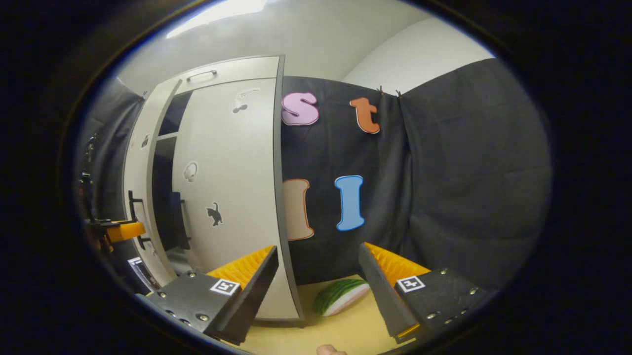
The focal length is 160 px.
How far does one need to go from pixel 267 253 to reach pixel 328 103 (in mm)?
821

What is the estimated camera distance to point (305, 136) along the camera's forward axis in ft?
2.28

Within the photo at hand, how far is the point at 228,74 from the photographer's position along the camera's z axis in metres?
0.31

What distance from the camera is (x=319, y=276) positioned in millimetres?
673

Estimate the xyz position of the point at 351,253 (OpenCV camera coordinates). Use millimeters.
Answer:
(174, 420, 716)

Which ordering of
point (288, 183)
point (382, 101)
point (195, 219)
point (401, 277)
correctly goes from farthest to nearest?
point (382, 101) → point (288, 183) → point (195, 219) → point (401, 277)

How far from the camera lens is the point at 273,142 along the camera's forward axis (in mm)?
310

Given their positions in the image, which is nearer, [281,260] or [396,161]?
[281,260]

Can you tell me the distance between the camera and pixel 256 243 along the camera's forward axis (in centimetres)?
28.4

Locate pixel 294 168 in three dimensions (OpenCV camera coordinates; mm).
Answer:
(-100, -60, 679)

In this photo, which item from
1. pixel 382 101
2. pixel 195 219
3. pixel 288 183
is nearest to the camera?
pixel 195 219

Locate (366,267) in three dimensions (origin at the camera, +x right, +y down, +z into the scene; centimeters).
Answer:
(4.4, 8.8, 11.7)

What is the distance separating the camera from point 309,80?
737mm

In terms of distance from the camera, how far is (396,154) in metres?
0.78

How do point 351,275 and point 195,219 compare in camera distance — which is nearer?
point 195,219

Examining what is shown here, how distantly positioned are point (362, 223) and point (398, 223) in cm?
23.4

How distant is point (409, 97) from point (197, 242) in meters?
1.29

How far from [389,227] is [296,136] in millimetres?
703

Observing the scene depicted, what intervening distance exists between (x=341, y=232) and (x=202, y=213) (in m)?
0.61

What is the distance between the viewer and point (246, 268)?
0.310ft

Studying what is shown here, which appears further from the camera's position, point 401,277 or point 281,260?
point 281,260

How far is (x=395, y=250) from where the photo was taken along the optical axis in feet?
2.52

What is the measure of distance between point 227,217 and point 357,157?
0.64 metres
